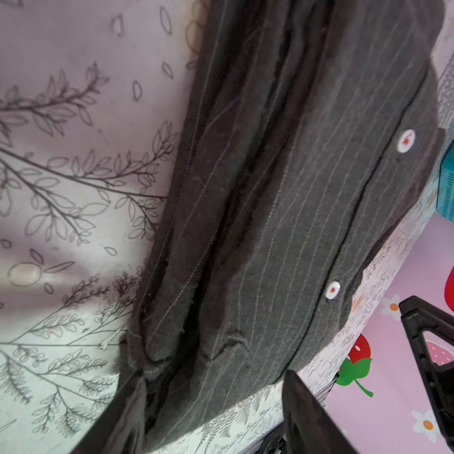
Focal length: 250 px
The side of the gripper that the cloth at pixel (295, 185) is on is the right.
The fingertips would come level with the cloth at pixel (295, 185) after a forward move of three centimetres.
